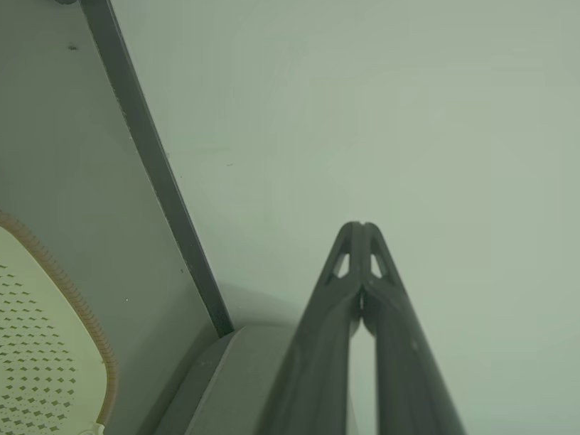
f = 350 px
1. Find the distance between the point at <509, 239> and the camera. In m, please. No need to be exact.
0.59 m
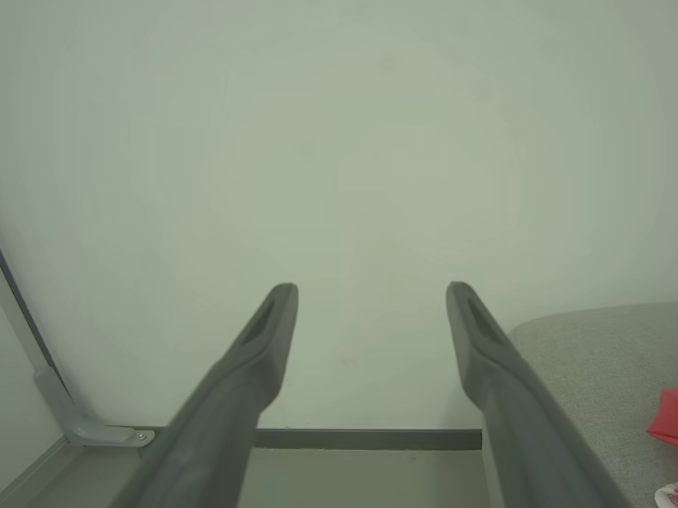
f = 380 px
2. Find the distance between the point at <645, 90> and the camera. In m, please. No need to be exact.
0.43 m
